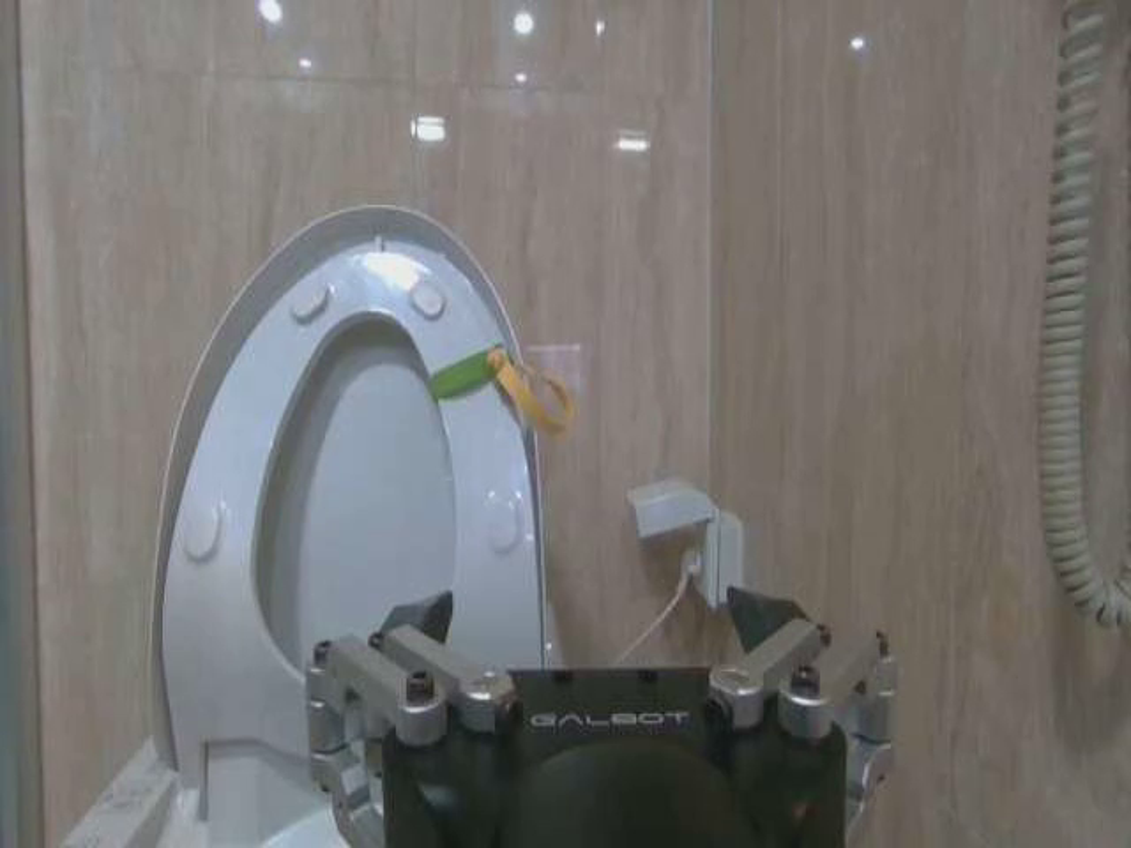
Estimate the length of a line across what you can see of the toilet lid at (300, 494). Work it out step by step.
Physical span ≈ 36.6 cm
Opposite edges: (163, 501), (536, 484)
Apparent span = √((536 − 163)² + (501 − 484)²) = 373 px
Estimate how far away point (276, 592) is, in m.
0.591
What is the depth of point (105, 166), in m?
0.867
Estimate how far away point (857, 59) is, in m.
0.549
